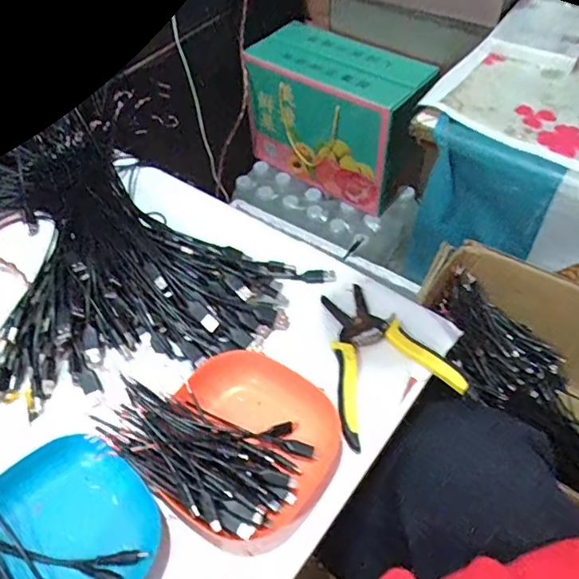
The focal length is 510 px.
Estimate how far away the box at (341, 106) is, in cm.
96.7
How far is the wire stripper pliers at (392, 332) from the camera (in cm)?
47.3
